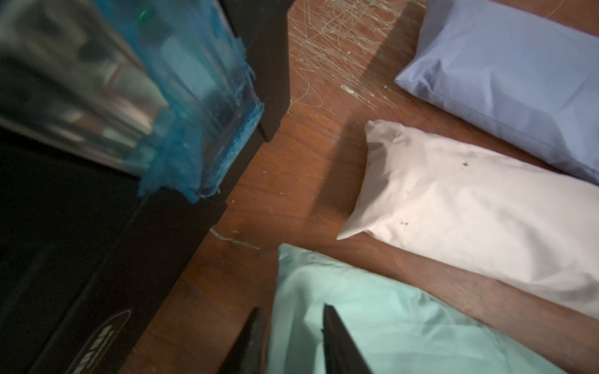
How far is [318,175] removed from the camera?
165 millimetres

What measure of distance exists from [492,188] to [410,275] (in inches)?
2.79

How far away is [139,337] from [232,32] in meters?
0.199

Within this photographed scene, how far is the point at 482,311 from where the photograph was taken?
14.3cm

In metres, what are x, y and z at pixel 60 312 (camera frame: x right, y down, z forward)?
(-0.071, 0.035, 0.060)

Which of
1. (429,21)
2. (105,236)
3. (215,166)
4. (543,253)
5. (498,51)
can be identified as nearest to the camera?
(105,236)

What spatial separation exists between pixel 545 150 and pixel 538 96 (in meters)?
0.033

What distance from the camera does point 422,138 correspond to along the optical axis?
128 millimetres

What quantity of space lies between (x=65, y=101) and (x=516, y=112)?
0.204 m

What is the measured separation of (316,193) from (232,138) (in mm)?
90

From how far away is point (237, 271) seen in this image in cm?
15.7

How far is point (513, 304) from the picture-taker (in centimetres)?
14.3

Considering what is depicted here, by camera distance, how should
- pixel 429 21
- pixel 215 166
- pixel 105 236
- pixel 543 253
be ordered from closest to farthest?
pixel 105 236, pixel 215 166, pixel 543 253, pixel 429 21

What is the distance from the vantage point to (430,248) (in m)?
0.122

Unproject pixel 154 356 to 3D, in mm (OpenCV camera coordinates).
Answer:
(-107, 117, 151)

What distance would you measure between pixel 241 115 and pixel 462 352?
0.163m

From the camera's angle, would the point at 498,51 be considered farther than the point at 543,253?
Yes

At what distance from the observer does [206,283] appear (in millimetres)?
156

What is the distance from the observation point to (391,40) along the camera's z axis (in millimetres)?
183

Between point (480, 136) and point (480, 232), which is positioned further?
point (480, 136)

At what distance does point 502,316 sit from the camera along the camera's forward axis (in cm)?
14.2

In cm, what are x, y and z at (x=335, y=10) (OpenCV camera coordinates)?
(3.2, -14.4, 19.0)

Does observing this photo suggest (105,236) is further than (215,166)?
No
